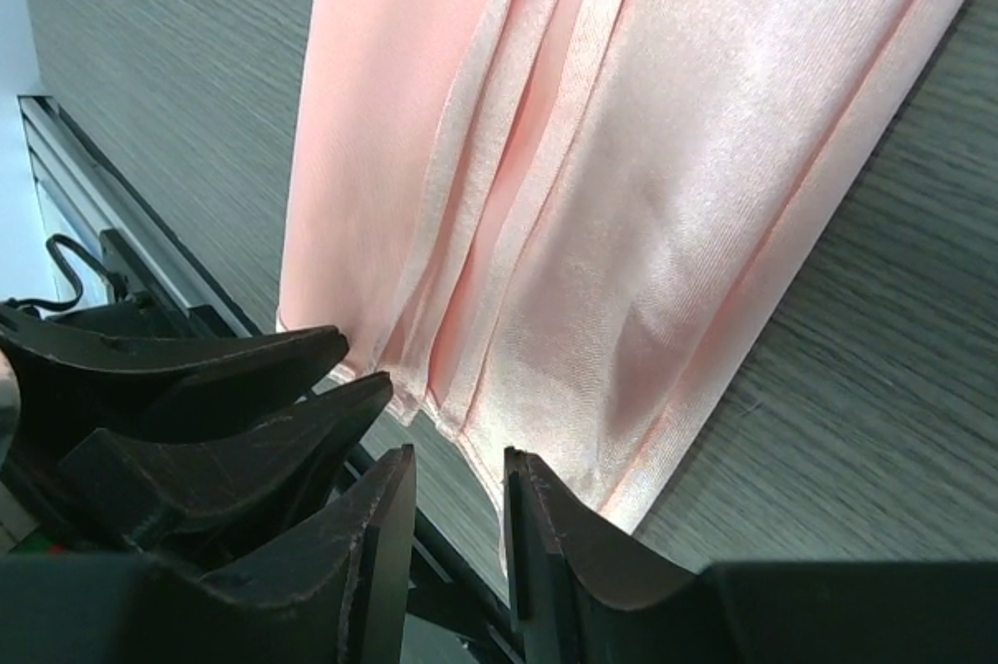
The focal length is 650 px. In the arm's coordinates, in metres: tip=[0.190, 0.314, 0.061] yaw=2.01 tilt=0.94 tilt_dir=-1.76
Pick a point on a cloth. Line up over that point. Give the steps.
Cloth: pixel (562, 199)
Going straight down, the gripper lands at: (569, 421)
Gap right in the picture ~ -0.008 m
Gap up in the picture ~ 0.058 m
Picture right, in the arm's axes = (cos(yaw), sin(yaw)) = (cos(2.01), sin(2.01)) = (-0.425, 0.905)
Picture up, in the arm's axes = (-sin(yaw), cos(yaw)) = (-0.905, -0.425)
Move = gap right * picture right + gap up * picture up = -0.008 * (-0.425, 0.905) + 0.058 * (-0.905, -0.425) = (-0.049, -0.032) m
Goal = tip + move = (0.190, 0.314) + (-0.049, -0.032) = (0.141, 0.282) m
Distance to move = sqrt((-0.049)**2 + (-0.032)**2) = 0.059 m
Lined up before the move (within 0.02 m)? 0.059 >= 0.02, so no
